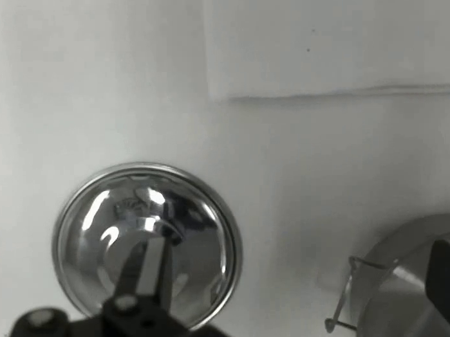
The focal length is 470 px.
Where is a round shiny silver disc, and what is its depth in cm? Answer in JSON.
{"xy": [143, 201], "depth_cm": 22.5}
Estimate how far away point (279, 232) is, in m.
0.228
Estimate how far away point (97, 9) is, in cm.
20.3
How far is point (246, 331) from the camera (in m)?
0.243
